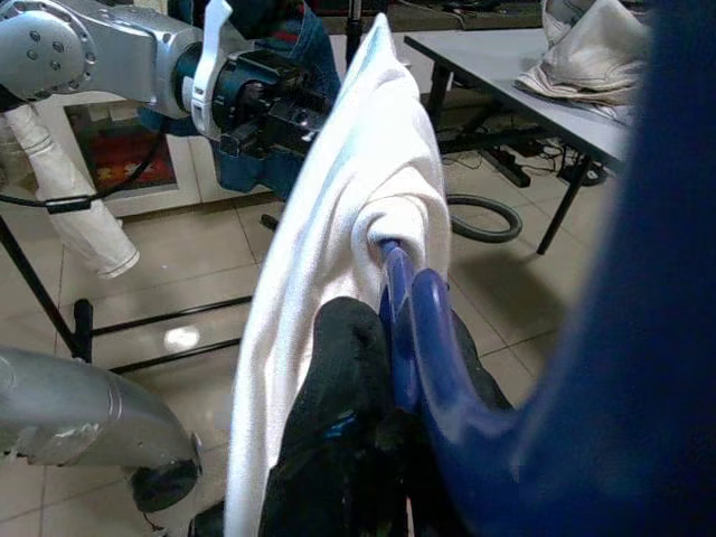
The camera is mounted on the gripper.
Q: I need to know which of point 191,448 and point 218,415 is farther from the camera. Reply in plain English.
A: Out of point 191,448 and point 218,415, the one further from the camera is point 218,415.
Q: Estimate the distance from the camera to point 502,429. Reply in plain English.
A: The camera depth at point 502,429 is 6.2 centimeters.
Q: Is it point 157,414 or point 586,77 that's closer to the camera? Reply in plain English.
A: Between point 157,414 and point 586,77, the lens is nearest to point 157,414.
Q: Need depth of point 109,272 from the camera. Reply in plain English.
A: The z-distance from the camera to point 109,272 is 67.2 centimeters.
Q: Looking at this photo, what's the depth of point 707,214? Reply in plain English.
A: Point 707,214 lies at roughly 4.8 centimeters from the camera.
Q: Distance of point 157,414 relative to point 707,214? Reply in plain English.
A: distance from point 707,214 to point 157,414 is roughly 60.4 centimeters
